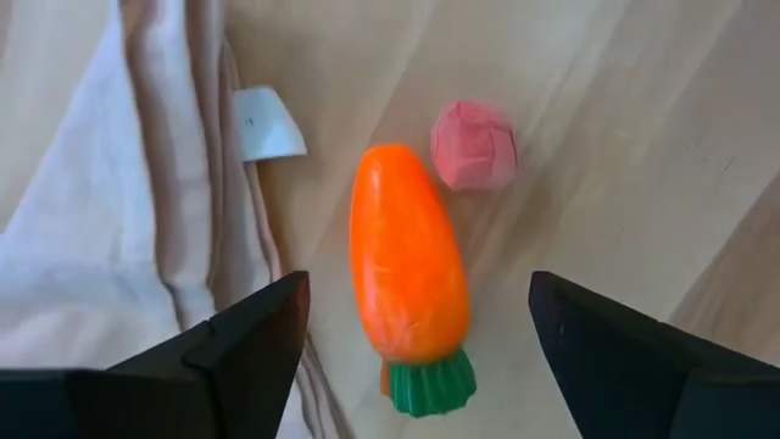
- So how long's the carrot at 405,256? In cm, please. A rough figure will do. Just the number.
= 9
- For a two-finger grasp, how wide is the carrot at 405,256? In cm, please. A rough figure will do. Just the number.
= 4
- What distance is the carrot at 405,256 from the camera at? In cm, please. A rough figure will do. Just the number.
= 12
